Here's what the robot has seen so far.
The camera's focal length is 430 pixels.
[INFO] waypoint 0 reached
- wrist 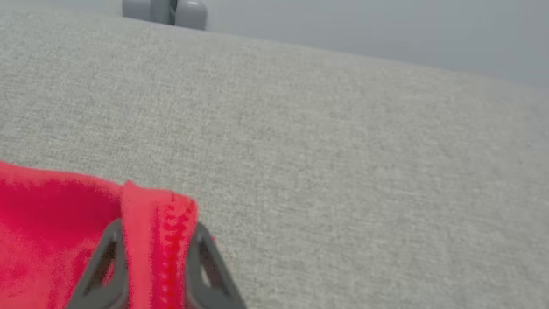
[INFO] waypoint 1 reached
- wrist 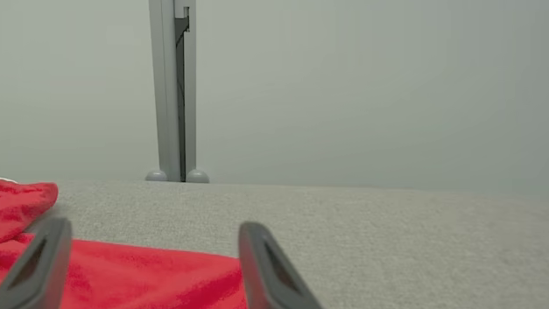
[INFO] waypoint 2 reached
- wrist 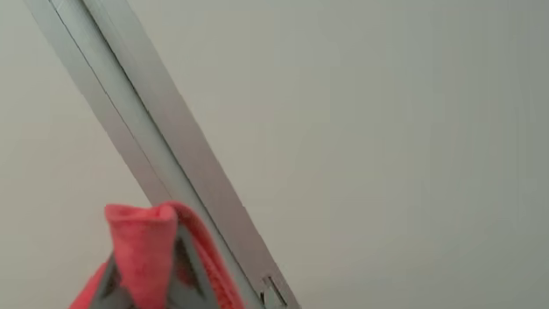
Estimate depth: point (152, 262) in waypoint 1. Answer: ~26.8 centimetres
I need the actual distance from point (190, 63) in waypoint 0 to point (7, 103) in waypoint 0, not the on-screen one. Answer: ~10.5 centimetres
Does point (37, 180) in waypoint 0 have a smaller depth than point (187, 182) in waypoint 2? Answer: yes
